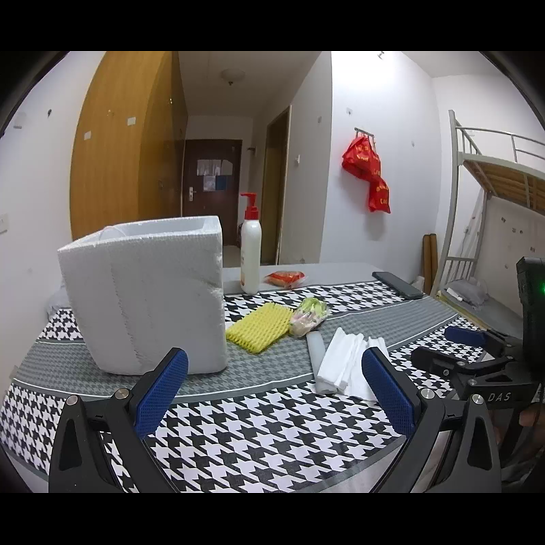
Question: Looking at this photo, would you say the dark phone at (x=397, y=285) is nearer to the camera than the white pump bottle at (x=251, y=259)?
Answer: no

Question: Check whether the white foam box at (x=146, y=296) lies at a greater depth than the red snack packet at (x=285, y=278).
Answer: no

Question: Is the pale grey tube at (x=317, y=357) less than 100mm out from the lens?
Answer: no

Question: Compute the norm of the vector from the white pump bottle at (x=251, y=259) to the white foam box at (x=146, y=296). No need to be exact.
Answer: Approximately 246mm.

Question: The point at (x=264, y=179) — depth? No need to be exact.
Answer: Roughly 2565mm.

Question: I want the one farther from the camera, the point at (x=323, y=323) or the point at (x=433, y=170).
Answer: Looks like the point at (x=433, y=170).

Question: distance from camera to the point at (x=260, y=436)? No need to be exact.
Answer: The depth is 158mm.

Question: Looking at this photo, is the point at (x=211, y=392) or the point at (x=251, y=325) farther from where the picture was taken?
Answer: The point at (x=251, y=325) lies farther out.

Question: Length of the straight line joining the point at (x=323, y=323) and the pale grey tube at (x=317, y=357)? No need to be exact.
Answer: ~96mm

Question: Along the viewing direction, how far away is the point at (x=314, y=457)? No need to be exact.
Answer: Close to 138mm.

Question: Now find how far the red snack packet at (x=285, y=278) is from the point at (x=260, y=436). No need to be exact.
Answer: roughly 343mm

